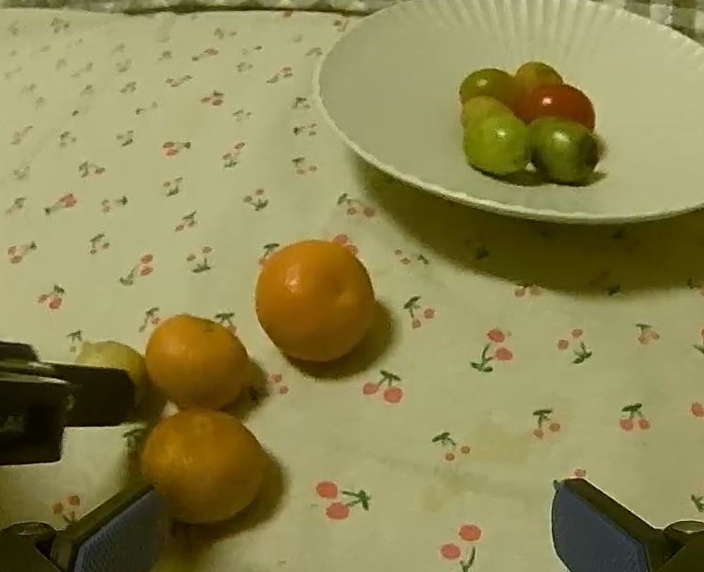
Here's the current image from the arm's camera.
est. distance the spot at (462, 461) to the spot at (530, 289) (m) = 0.08
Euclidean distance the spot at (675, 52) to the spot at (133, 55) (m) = 0.34
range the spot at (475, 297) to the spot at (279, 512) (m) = 0.11
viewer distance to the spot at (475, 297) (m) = 0.26
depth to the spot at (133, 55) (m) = 0.44
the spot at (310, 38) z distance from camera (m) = 0.43
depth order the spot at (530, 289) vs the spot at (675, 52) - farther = spot at (675, 52)
